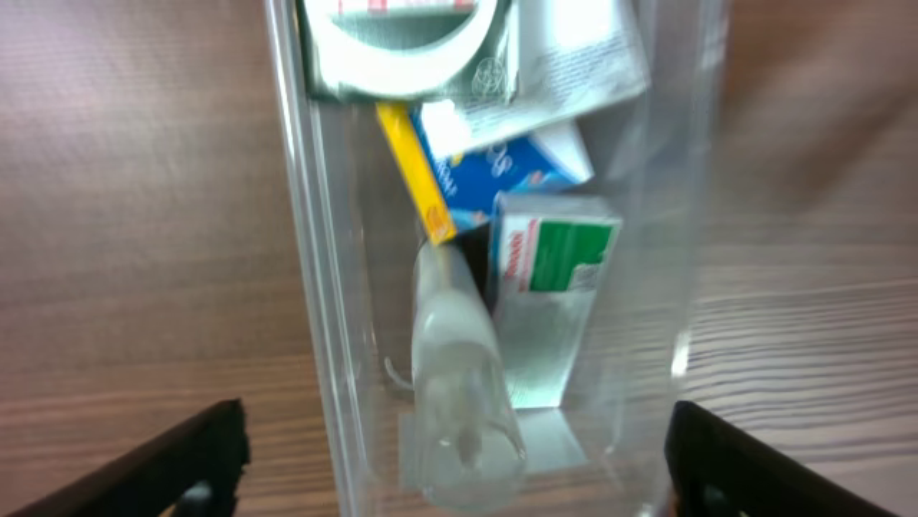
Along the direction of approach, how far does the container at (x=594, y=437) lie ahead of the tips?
147 mm.
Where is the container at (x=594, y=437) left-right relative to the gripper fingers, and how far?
87 mm to the right.
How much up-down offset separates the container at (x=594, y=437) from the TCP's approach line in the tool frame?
161 mm down.
